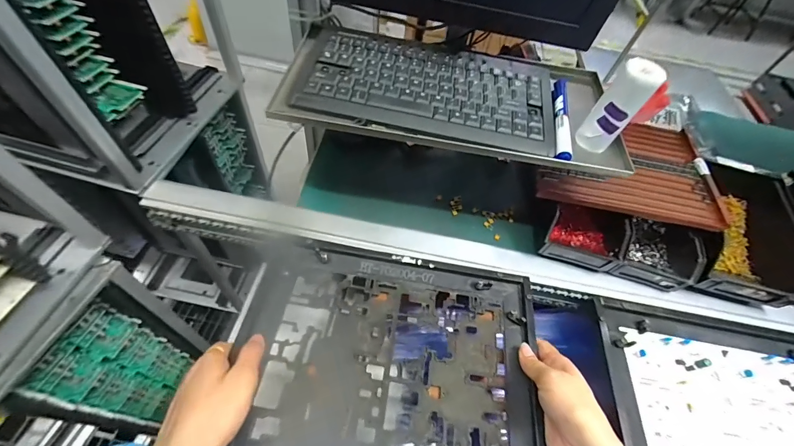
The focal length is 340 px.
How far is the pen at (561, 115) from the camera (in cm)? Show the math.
Opposite edges: (560, 78), (564, 160)
Physical size across the line of sight ≈ 9.7 cm
Size in pixels = √((564 − 560)² + (160 − 78)²) = 82 px
Depth = focal length × physical size / size in pixels = 340 × 9.7 / 82 = 40.2 cm
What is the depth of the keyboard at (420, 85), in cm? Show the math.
Opposite edges: (298, 75), (553, 123)
Physical size across the line of sight ≈ 31.0 cm
Size in pixels = √((553 − 298)² + (123 − 75)²) = 259 px
Depth = focal length × physical size / size in pixels = 340 × 31.0 / 259 = 40.7 cm
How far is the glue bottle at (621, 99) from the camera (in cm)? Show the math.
Opposite edges: (654, 62), (582, 148)
Physical size across the line of sight ≈ 11.9 cm
Size in pixels = √((654 − 582)² + (148 − 62)²) = 112 px
Depth = focal length × physical size / size in pixels = 340 × 11.9 / 112 = 36.1 cm
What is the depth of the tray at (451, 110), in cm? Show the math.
Opposite edges: (265, 107), (634, 171)
Physical size across the line of sight ≈ 45.5 cm
Size in pixels = √((634 − 265)² + (171 − 107)²) = 375 px
Depth = focal length × physical size / size in pixels = 340 × 45.5 / 375 = 41.3 cm
